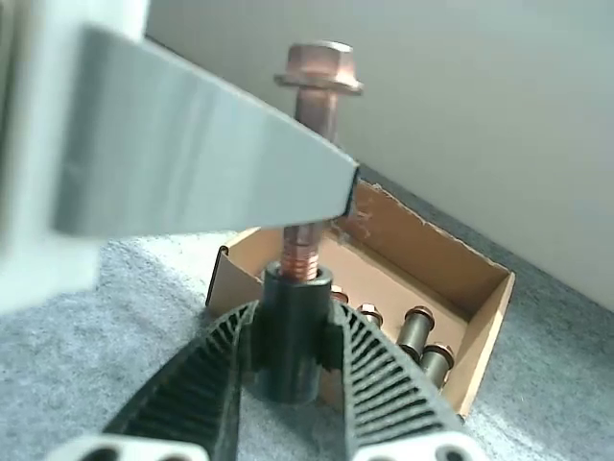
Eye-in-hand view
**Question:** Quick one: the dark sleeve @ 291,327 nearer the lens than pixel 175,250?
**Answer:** yes

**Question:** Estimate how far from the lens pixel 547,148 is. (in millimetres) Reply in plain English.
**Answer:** Looking through the camera, pixel 547,148 is about 396 mm away.

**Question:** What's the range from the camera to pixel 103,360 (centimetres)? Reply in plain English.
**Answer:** From the lens, pixel 103,360 is about 21.9 cm away.

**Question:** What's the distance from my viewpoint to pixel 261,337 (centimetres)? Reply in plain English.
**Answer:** The range from the camera to pixel 261,337 is 11.4 cm.

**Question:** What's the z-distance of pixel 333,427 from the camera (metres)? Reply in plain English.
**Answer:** The camera is separated from pixel 333,427 by 0.232 m.

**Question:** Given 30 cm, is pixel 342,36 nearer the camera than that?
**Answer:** no

